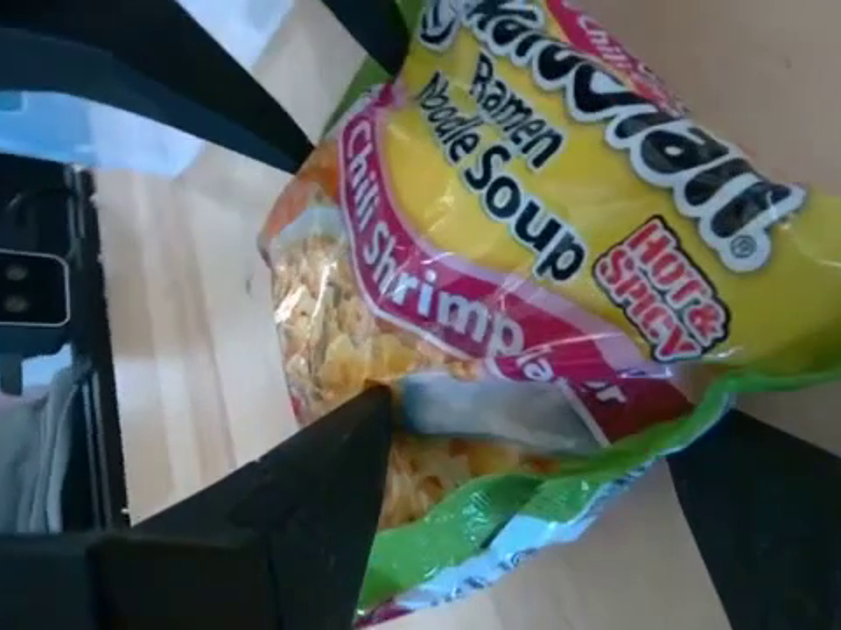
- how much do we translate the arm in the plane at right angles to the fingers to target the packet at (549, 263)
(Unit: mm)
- Move 0 mm to the right and 34 mm up to align with the packet at (549, 263).
